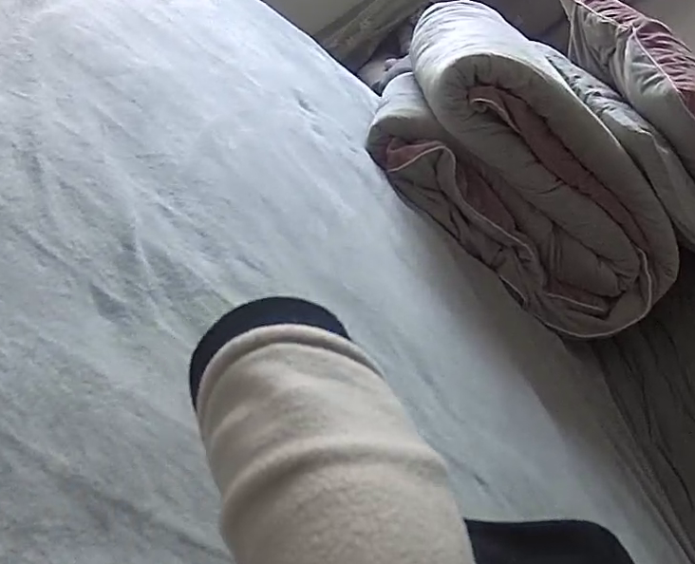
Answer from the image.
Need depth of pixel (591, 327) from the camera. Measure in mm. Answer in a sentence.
Pixel (591, 327) lies at roughly 1035 millimeters from the camera.

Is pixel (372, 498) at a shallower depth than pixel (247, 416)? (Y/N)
Y

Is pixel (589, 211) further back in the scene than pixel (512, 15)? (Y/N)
N

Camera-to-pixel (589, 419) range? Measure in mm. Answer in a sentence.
From the look of it, pixel (589, 419) is 836 millimeters from the camera.

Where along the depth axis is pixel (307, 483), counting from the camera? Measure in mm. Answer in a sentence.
From the lens, pixel (307, 483) is about 136 millimeters away.

